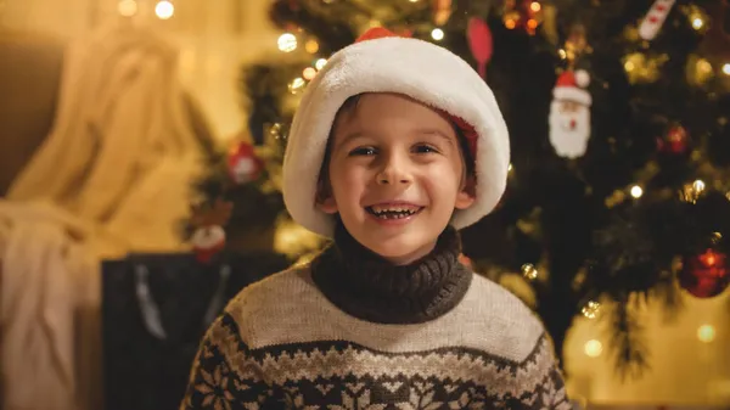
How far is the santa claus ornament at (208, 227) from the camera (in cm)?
136.0
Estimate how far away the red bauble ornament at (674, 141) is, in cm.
113.9
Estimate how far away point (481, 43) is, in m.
1.06
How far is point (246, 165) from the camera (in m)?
1.36
